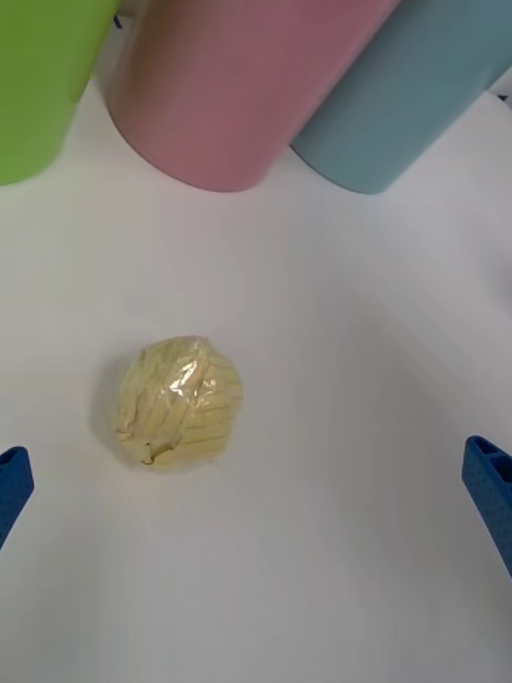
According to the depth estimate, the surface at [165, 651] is 28 cm from the camera.
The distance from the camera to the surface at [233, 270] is 42 cm.
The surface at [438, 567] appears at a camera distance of 38 cm.
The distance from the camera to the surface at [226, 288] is 41 cm.
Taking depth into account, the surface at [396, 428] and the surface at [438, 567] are 9 cm apart.
